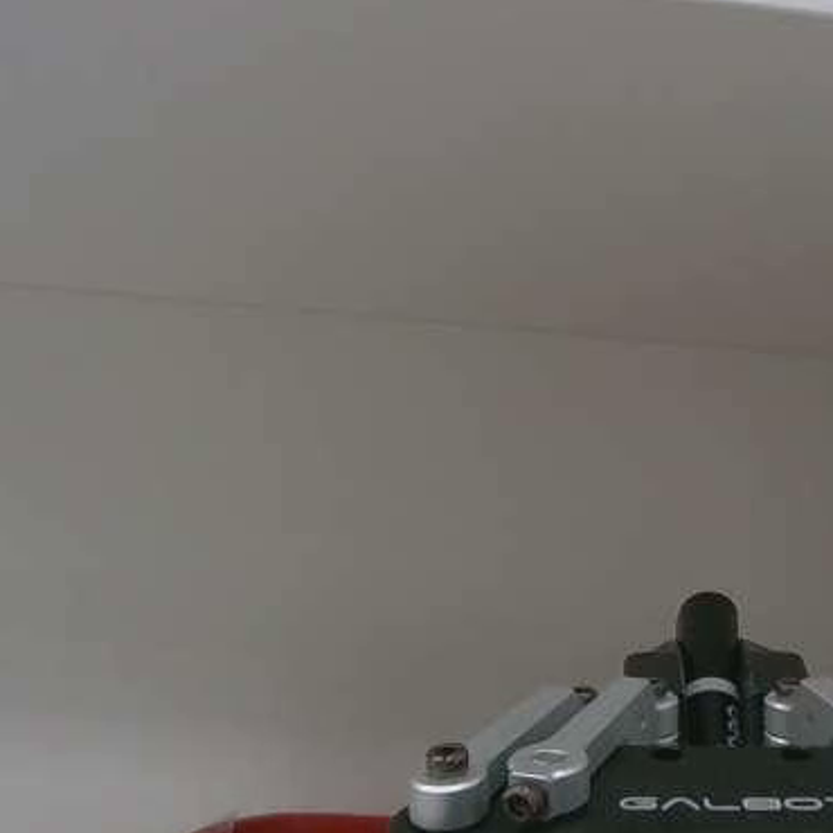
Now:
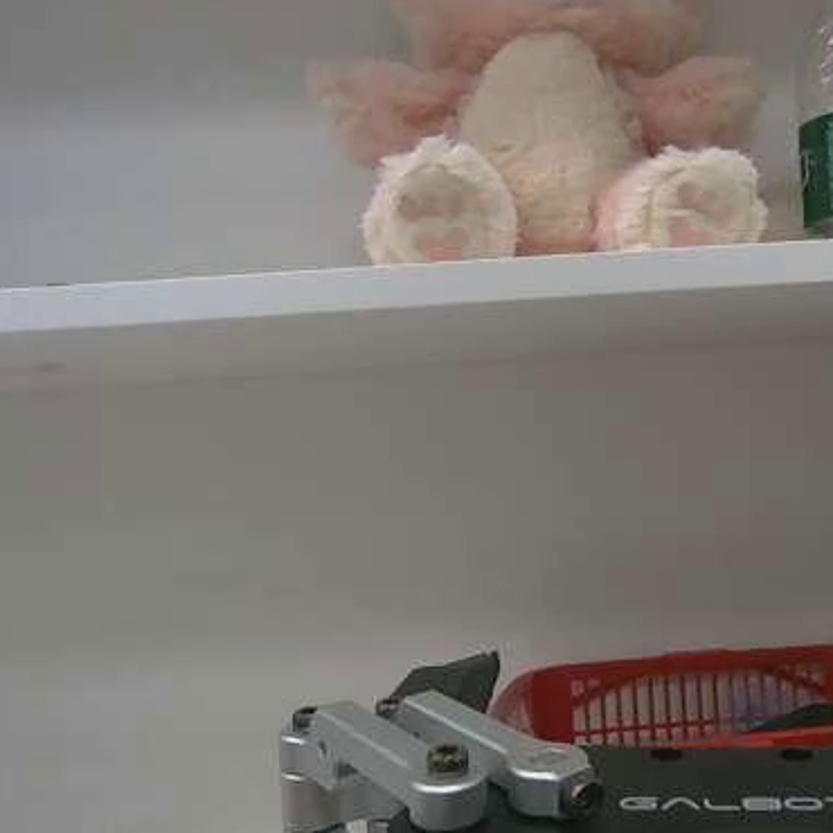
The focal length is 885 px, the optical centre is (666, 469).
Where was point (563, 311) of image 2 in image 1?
[284, 66]
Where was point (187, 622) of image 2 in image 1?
out of view
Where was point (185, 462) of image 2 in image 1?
out of view
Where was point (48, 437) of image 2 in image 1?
out of view
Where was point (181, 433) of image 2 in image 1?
out of view
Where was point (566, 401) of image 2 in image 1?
[394, 385]
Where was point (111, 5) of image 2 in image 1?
out of view
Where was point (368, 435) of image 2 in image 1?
[68, 390]
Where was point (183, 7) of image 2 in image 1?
out of view
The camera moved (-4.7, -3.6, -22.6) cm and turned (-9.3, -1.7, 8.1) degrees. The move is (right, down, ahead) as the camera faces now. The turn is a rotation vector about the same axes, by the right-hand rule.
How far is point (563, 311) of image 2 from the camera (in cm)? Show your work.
Match in image 1: (284, 66)
Lens distortion: small
Corrected for the turn = (284, 66) rotated by (9.3, 1.7, -8.1) degrees = (216, -52)
Disparity in y = -52 - 311 = -363 px
Pixels from centre = -52 - 469 = -521 px
Depth = (focal length * move down - pixels from centre * move ahead) / disparity = (885 * (-3.6) - (-521) * (-22.6)) / (-363) = (-3186 - 11774.6) / (-363) = -14960.6 / (-363) = 41.2 cm
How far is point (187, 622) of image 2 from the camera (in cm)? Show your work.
Match in image 1: out of view, so can't triangulate
Estimated depth ~ 59.6 cm
